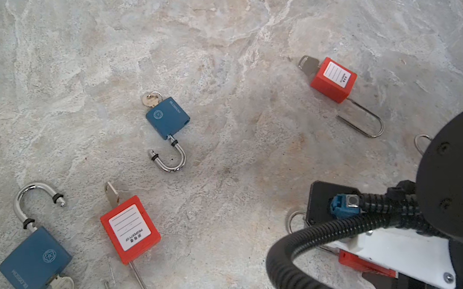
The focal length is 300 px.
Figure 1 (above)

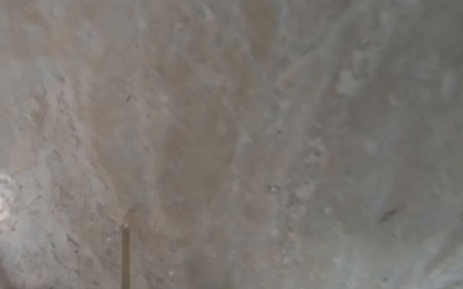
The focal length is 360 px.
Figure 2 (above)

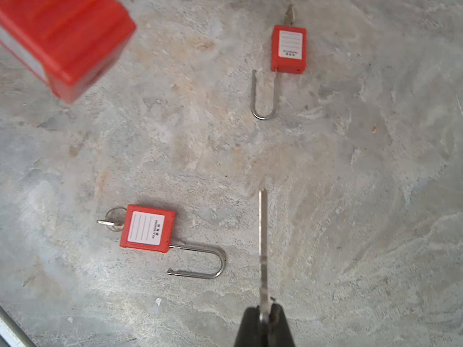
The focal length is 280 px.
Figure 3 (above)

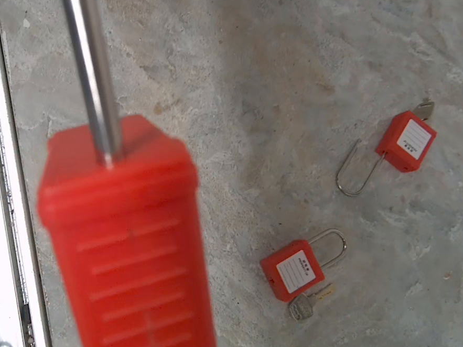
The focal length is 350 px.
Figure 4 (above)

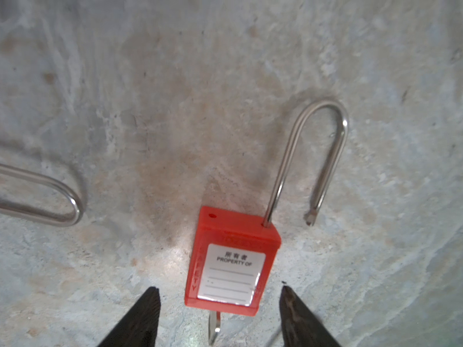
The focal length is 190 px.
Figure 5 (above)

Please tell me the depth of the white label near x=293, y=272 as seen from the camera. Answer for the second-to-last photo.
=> 34.5 cm.
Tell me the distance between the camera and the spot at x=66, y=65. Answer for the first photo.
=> 33.6 cm.
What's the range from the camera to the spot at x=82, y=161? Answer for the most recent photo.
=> 9.0 cm.
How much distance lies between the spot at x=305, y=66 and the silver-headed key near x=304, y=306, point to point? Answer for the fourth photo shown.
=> 23.2 cm.
